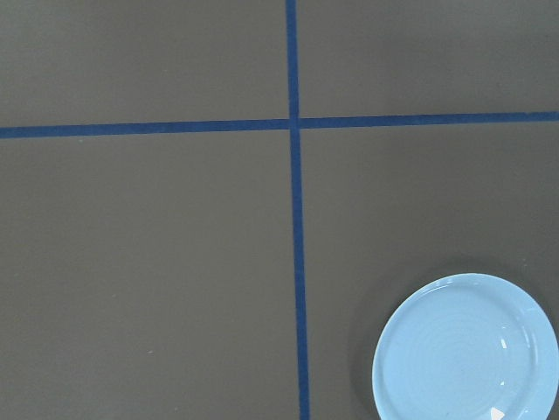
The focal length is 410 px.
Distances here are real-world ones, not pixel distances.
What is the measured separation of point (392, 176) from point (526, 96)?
0.162 m

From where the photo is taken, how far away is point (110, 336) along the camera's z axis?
1.235 feet

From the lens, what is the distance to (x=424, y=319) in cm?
39.9

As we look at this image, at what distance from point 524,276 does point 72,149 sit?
0.454 meters

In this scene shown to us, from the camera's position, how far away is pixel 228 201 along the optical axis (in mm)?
388

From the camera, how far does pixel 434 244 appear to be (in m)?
0.405

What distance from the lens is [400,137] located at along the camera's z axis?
404 mm

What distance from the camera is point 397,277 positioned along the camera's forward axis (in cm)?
40.1

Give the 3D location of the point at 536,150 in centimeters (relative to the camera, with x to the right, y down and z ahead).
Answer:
(26.1, -6.8, 41.6)

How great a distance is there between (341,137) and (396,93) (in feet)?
0.233

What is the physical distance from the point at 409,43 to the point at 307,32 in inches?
4.01

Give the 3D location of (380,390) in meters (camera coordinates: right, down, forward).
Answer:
(0.096, 0.164, 0.390)

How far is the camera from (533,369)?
409 mm

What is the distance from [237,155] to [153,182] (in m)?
0.082

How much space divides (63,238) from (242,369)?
20.4 cm

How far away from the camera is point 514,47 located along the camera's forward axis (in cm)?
41.5

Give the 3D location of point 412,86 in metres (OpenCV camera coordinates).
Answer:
(0.132, -0.130, 0.405)

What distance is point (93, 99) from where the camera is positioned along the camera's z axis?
0.380 metres
